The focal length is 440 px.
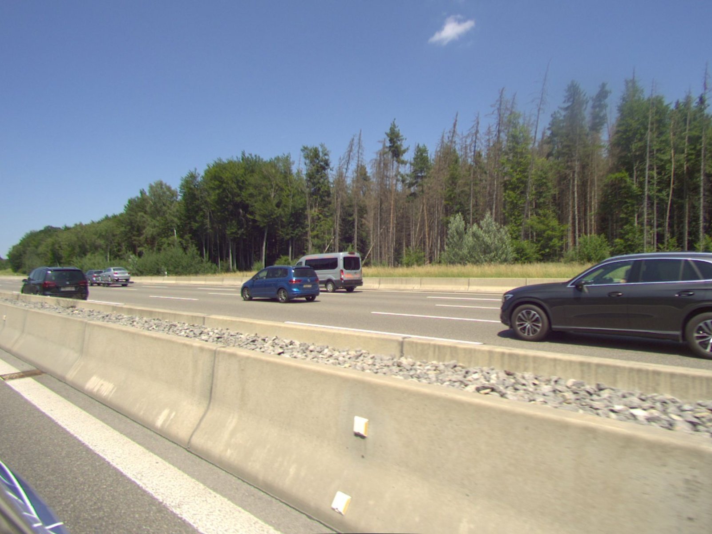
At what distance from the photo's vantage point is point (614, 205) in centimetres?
5221

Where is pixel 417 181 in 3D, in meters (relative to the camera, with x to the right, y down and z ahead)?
(9.52, -12.78, 67.87)

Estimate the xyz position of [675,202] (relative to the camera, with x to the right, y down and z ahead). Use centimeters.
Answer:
(4138, -806, 5609)

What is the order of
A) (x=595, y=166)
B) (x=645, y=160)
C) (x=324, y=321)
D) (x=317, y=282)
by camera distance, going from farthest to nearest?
(x=595, y=166) → (x=645, y=160) → (x=317, y=282) → (x=324, y=321)

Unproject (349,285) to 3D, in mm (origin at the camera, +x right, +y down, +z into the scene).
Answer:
(-280, 746, 18332)

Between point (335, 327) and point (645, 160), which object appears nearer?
point (335, 327)

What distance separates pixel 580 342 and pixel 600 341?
36cm

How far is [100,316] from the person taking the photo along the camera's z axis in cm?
833

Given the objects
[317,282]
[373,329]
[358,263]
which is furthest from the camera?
[358,263]

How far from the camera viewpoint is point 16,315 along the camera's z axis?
29.8 feet

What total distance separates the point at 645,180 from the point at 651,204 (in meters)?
9.89

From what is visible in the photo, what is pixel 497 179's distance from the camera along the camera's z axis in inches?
2355

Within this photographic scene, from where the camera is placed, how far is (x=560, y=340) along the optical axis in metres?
8.64

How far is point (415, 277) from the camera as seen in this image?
111 ft

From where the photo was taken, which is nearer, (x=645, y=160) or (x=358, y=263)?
(x=358, y=263)

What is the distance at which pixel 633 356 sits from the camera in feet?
23.0

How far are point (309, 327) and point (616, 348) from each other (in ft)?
22.6

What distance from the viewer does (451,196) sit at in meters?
61.7

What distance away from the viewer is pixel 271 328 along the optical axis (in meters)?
11.4

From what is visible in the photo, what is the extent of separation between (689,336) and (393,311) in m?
9.36

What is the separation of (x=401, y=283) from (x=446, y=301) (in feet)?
33.4

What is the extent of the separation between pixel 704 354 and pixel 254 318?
441 inches
